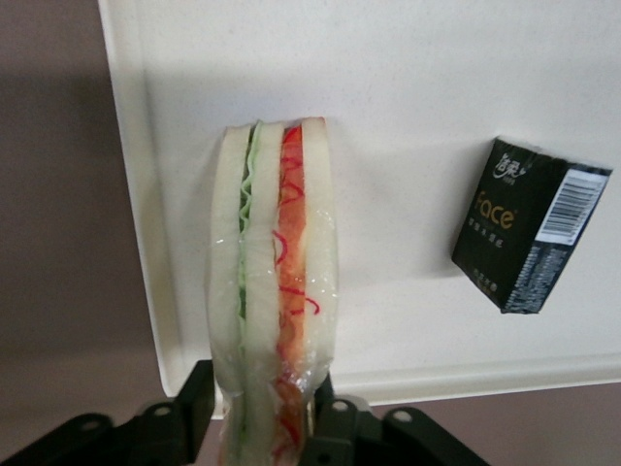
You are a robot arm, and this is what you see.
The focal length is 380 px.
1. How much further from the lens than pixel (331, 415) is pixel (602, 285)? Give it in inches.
5.3 inches.
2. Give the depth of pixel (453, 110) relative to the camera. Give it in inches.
7.3 inches.
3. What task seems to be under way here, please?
Picking or placing a sandwich
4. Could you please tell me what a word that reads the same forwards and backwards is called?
A word that reads the same in both directions is called a palindrome.
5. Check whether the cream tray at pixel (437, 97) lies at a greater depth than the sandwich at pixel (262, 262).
Yes.
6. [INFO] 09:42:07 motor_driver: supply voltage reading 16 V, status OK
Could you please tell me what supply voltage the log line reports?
The log line reports a supply voltage of 16 V.
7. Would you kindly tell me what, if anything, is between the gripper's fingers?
A wrapped sandwich
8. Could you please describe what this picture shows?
A black two-fingered gripper is around a wrapped sandwich over a pale tray, with a small black box lying to the right.
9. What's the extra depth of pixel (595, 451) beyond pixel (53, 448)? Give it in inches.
9.6 inches.
